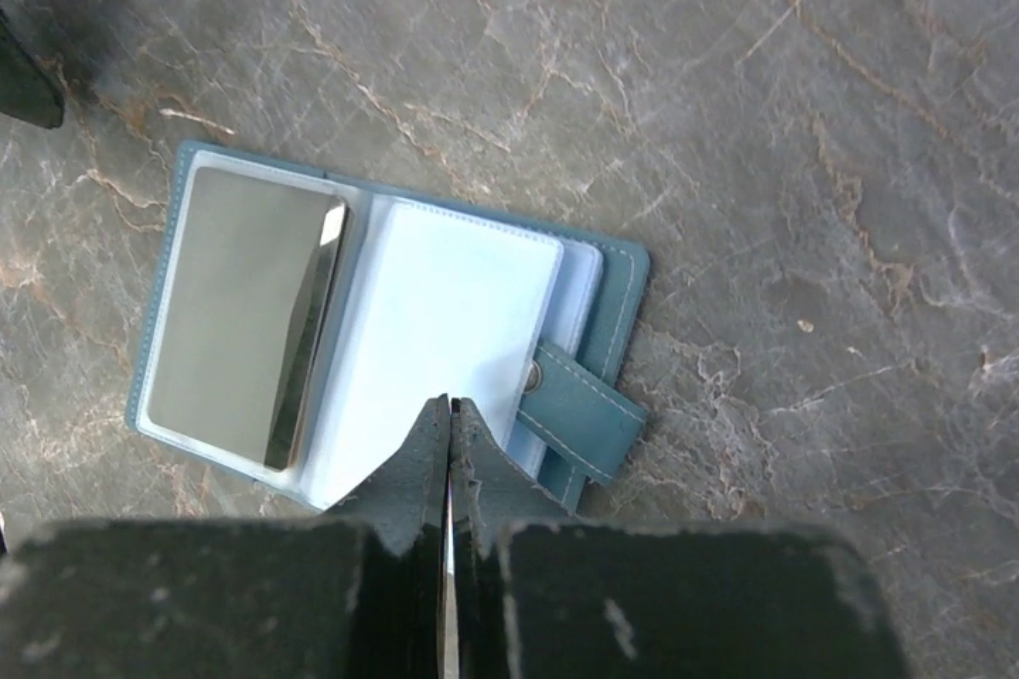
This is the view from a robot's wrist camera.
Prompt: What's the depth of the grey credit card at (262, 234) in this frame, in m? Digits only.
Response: 0.187

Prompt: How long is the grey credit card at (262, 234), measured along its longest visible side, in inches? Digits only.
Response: 3.3

